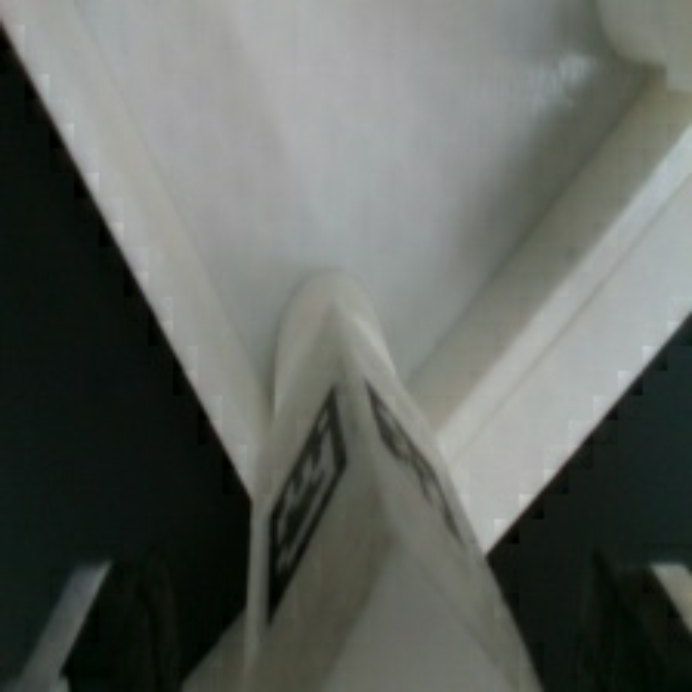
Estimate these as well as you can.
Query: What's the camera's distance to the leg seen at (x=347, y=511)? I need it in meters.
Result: 0.070 meters.
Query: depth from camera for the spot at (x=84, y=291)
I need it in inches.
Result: 5.5 inches.
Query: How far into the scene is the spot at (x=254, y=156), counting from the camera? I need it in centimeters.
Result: 13.9 centimeters.
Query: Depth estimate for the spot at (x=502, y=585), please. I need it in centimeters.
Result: 18.1 centimeters.
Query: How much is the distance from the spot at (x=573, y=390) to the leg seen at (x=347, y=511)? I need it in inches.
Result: 3.7 inches.
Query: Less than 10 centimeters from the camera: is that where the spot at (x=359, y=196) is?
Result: No.
